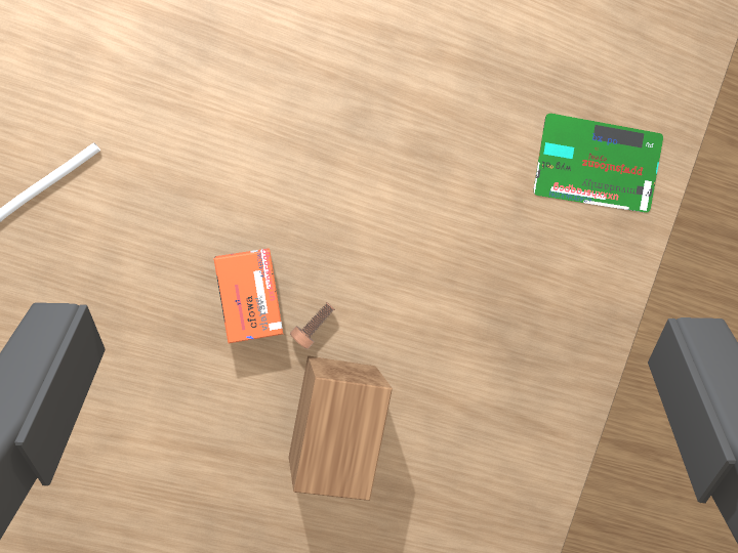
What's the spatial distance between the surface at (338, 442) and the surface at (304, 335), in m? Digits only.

0.069

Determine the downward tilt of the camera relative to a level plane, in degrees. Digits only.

78

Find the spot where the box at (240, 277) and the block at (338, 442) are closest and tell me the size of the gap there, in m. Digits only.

0.024

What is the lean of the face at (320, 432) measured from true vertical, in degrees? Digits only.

90

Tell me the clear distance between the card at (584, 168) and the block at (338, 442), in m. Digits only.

0.154

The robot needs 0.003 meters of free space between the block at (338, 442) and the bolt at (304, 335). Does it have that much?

Yes.

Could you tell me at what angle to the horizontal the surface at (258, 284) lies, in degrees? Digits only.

0

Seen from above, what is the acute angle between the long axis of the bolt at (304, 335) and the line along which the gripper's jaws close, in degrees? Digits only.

48

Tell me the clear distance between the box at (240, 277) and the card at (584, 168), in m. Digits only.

0.176

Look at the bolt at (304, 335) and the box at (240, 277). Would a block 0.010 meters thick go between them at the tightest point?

No.

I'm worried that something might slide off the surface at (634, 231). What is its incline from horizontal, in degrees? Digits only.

0

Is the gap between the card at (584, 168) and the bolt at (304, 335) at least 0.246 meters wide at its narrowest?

No.

